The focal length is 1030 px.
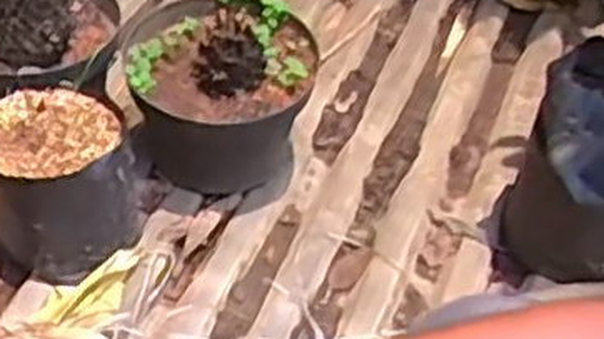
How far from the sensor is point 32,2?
1067 millimetres

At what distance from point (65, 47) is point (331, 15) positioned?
45.9cm

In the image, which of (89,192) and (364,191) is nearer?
(89,192)

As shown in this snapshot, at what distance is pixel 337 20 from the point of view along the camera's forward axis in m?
1.449

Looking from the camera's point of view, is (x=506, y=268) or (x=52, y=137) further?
(x=506, y=268)

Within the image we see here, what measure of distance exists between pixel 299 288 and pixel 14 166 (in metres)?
0.319

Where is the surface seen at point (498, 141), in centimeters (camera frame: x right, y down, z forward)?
(23.0, -3.3, 127.1)

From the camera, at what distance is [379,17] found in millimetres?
1416

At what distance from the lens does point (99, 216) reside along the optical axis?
39.52 inches

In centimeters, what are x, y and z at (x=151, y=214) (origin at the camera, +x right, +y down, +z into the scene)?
(-16.7, 5.0, 112.7)

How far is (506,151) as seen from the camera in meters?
1.238

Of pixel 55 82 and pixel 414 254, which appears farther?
pixel 414 254

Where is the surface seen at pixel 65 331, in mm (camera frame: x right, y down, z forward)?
(-234, 161, 998)

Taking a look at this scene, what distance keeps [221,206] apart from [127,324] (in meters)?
0.187

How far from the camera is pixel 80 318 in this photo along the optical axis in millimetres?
1009

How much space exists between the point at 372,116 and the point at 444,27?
236 mm

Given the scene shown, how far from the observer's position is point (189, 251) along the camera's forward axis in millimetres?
1103

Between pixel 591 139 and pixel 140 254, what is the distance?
0.454m

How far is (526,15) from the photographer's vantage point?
147.0 centimetres

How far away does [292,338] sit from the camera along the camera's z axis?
40.48 inches

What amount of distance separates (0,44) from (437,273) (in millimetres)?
535
